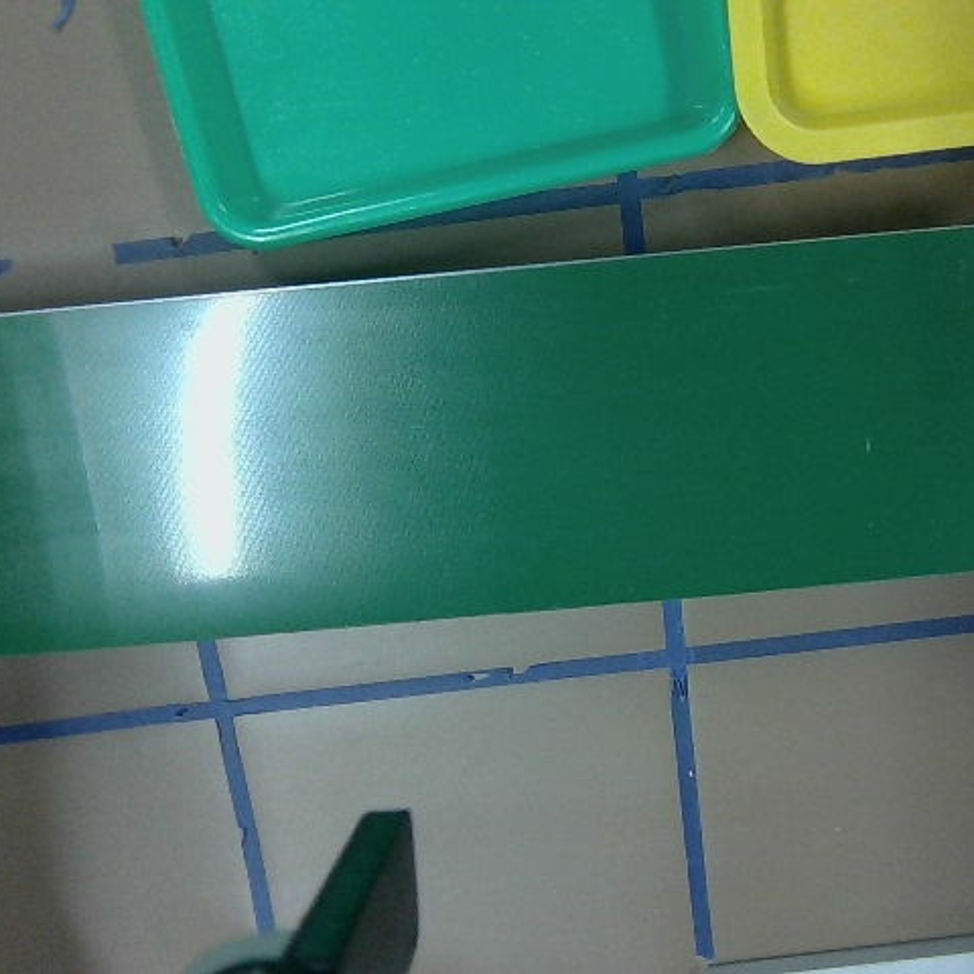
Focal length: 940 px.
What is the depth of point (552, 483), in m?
0.41
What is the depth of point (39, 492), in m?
0.40
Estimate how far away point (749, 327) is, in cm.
39.4
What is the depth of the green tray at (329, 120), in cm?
41.6
